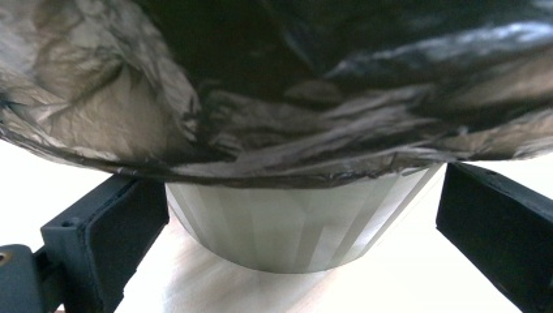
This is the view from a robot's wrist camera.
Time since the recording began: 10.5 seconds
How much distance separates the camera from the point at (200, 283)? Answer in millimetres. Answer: roughly 137 millimeters
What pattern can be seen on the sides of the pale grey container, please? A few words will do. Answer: Lighter and darker vertical bands
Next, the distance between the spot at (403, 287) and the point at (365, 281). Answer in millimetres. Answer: roughly 19 millimeters
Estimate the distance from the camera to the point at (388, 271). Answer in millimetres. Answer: roughly 145 millimeters
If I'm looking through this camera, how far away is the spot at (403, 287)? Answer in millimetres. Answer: roughly 140 millimeters
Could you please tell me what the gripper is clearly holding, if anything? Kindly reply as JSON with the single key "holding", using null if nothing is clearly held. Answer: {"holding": null}
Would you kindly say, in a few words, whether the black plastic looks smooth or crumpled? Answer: Crumpled and wrinkled
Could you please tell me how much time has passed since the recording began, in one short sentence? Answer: 10.5 seconds have passed since the recording began.
